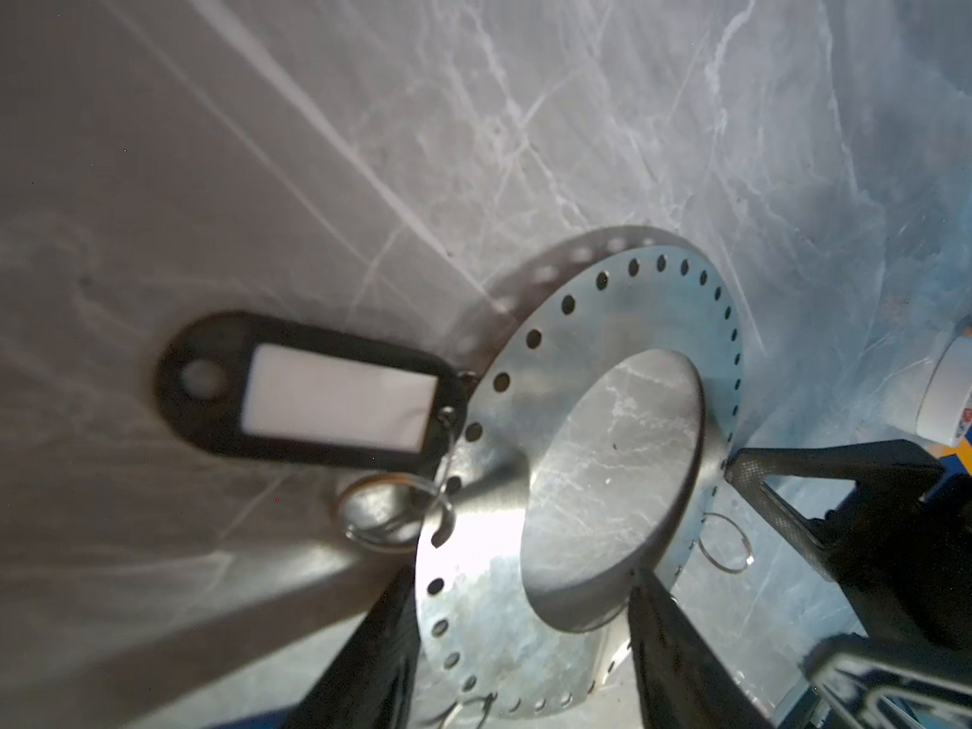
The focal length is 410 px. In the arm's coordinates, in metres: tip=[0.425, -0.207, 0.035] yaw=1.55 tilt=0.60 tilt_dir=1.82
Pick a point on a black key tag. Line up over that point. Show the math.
Black key tag: at (269, 388)
Spot straight below the gripper: (494, 553)
Offset right in the image ≈ -0.041 m
Offset up in the image ≈ 0.050 m
Image right, in the arm's axes = (cos(yaw), sin(yaw)) = (cos(1.55), sin(1.55)) = (0.021, 1.000)
Image up, in the arm's axes = (-sin(yaw), cos(yaw)) = (-1.000, 0.021)
Move = offset right × image right + offset up × image up = -0.041 × (0.021, 1.000) + 0.050 × (-1.000, 0.021) = (-0.051, -0.040) m
Target = tip + move = (0.425, -0.207) + (-0.051, -0.040) = (0.374, -0.247) m
Distance to move = √((-0.051)² + (-0.040)²) = 0.065 m
Lined up to begin with (within 0.02 m)? 0.065 ≥ 0.02, so no
